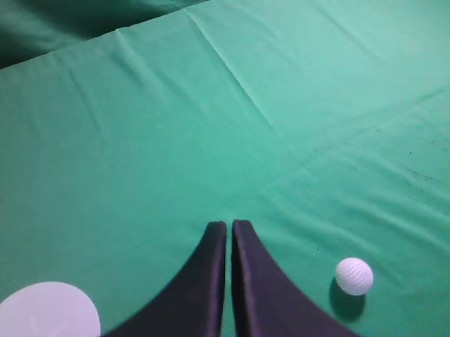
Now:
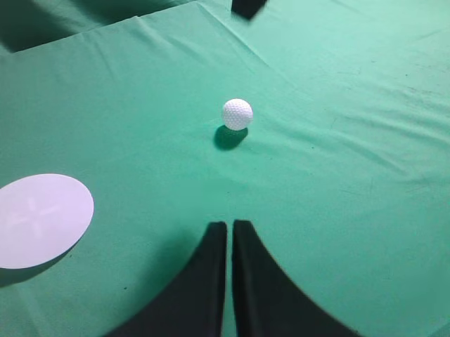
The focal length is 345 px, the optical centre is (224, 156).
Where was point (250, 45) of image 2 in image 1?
[250, 92]
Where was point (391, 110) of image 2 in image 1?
[393, 202]
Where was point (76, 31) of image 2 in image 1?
[45, 49]
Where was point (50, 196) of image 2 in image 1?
[50, 315]
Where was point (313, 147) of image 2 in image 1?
[318, 249]
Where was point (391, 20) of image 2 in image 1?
[397, 67]
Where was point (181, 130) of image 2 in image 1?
[183, 218]
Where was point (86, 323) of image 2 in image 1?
out of view
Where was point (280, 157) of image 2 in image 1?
[286, 262]
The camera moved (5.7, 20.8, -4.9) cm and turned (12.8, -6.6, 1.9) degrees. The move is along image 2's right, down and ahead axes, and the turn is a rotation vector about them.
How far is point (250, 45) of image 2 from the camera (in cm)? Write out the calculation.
Same point in image 1: (250, 92)
Lens distortion: small
Corrected for the turn = (250, 92) rotated by (-12.8, 6.6, -1.9) degrees = (289, 168)
Disparity in y = 168 - 45 = 123 px
Pixels from centre = 168 - 156 = 12 px
Depth = (focal length · move down - pixels from centre · move ahead) / disparity = (345 · 20.8 - 12 · (-4.9)) / 123 = (7176 - (-58.8)) / 123 = 7234.8 / 123 = 58.8 cm
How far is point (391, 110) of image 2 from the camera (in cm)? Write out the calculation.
Same point in image 1: (393, 202)
Lens distortion: small
Corrected for the turn = (393, 202) rotated by (-12.8, 6.6, -1.9) degrees = (461, 283)
Disparity in y = 283 - 110 = 173 px
Pixels from centre = 283 - 156 = 127 px
Depth = (focal length · move down - pixels from centre · move ahead) / disparity = (345 · 20.8 - 127 · (-4.9)) / 173 = (7176 - (-622.3)) / 173 = 7798.3 / 173 = 45.1 cm
